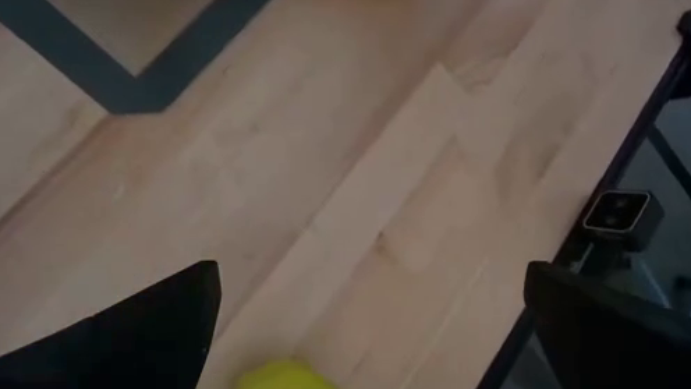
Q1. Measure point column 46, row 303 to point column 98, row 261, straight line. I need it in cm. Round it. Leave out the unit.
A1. 3

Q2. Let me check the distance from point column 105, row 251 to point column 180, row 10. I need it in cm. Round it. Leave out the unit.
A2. 15

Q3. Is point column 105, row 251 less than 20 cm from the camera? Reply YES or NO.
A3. NO

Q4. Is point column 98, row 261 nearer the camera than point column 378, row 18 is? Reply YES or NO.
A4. YES

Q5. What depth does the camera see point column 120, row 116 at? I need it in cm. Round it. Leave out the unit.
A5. 27

